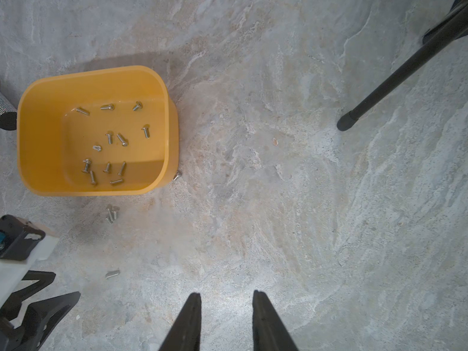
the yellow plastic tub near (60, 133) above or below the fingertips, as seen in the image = above
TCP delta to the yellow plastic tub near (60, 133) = 0.307 metres left; 0.006 metres up; 0.302 metres forward
